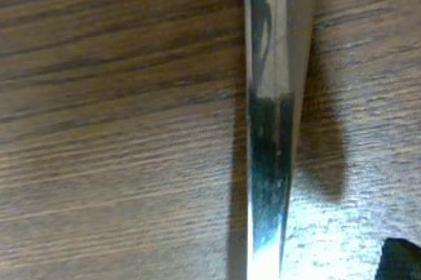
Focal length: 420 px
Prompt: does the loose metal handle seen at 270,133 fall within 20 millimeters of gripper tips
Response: No

